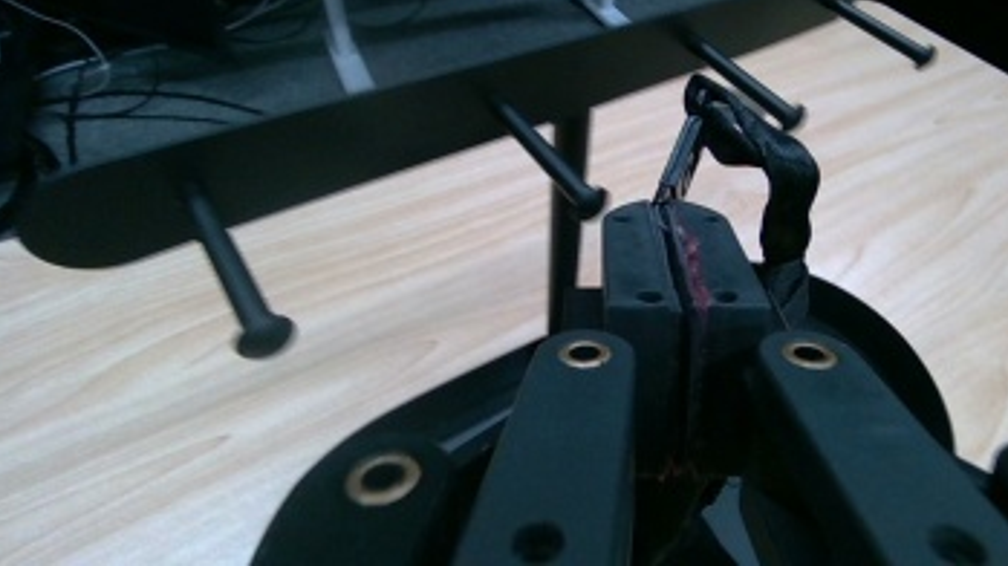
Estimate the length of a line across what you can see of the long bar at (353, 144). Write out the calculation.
Real size: about 21.8 cm
Edge pixels: (24, 239), (824, 10)
Apparent size = sqrt((824 - 24)^2 + (239 - 10)^2) = 832 px
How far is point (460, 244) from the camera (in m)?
0.362
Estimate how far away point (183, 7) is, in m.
1.237
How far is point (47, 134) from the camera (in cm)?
128.0
